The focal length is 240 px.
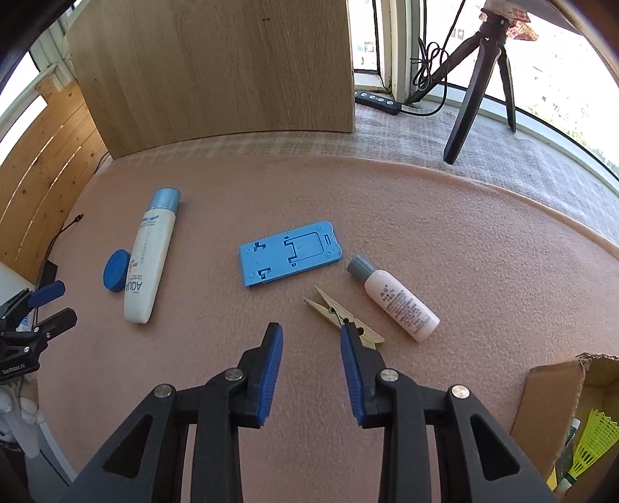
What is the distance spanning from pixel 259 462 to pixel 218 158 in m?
0.321

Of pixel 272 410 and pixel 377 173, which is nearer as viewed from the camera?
pixel 272 410

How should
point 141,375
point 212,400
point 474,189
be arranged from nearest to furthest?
point 212,400
point 141,375
point 474,189

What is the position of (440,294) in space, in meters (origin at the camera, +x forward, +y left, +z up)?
(0.155, -0.095, -0.019)

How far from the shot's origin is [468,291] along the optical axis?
15.1 centimetres

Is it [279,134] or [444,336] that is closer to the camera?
[444,336]

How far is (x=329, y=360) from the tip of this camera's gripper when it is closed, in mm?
35

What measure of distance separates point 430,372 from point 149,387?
229 millimetres

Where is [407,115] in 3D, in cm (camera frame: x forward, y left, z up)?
(25.3, -12.9, 20.6)

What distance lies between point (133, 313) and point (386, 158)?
28.9cm

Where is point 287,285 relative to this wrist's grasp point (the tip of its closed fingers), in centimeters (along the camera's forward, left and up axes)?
(4.9, 1.8, 2.4)

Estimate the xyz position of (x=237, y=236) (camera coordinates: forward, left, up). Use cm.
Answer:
(20.6, 6.5, 2.9)

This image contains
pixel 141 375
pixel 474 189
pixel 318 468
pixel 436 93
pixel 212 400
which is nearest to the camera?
pixel 212 400

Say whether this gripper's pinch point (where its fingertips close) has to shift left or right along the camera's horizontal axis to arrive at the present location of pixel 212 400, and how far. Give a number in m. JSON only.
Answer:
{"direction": "left", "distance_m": 0.031}

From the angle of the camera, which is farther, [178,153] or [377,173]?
[178,153]

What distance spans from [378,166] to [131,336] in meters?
0.299

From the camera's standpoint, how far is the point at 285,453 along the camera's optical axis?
127 mm

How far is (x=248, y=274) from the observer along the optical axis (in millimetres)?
178

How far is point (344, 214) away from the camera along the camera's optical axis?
0.196 metres

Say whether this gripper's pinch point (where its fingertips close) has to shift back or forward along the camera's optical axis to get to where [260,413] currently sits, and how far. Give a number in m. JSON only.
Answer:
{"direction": "back", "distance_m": 0.067}

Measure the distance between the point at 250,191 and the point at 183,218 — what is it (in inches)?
3.18

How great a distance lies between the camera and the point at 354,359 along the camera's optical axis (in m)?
0.086

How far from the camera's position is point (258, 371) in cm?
7.7

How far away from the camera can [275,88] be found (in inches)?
8.56

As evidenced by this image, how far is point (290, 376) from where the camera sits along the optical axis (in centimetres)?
15.1

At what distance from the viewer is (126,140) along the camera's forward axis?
0.326 m

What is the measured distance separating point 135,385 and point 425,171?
34.9cm
